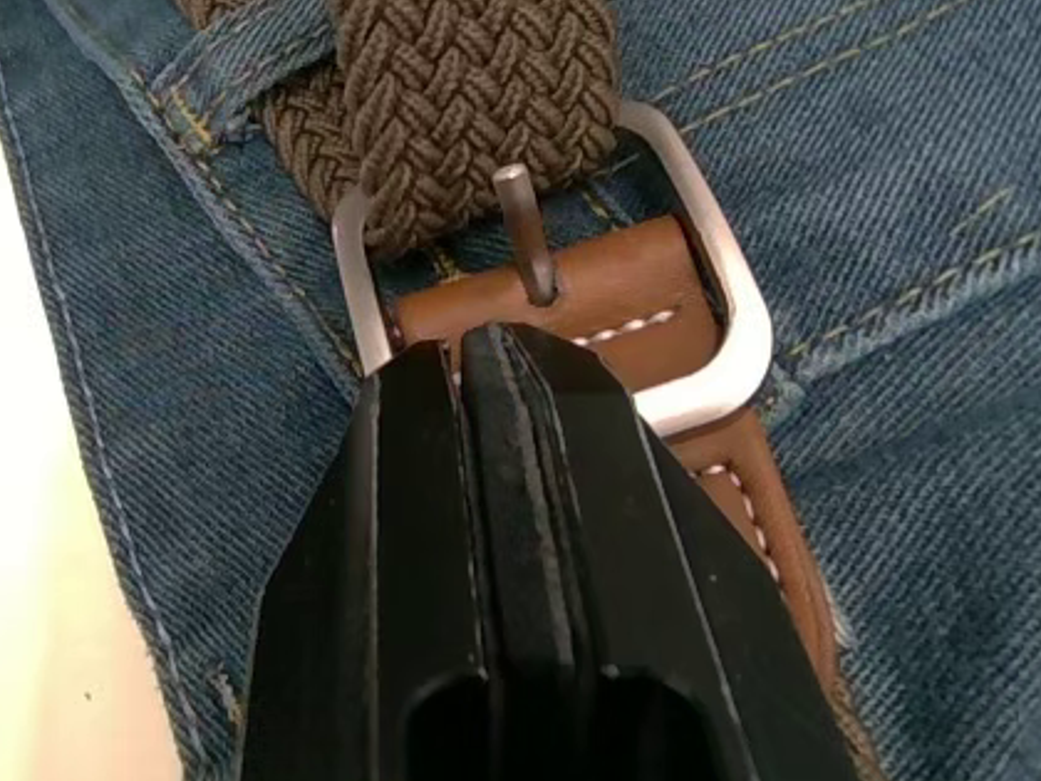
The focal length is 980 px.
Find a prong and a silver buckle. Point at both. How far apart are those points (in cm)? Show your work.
Prong: pixel (519, 207), depth ~ 10.0 cm
Silver buckle: pixel (712, 392), depth ~ 8.8 cm
Difference across the image ~ 2.4 cm
Depth difference = 10.0 - 8.8 = 1.2 cm
Distance = sqrt(difference across the image**2 + depth difference**2) = sqrt(2.4**2 + 1.2**2) = 2.7 cm
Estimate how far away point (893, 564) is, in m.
0.09
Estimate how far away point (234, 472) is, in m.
0.11
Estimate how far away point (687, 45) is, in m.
0.12
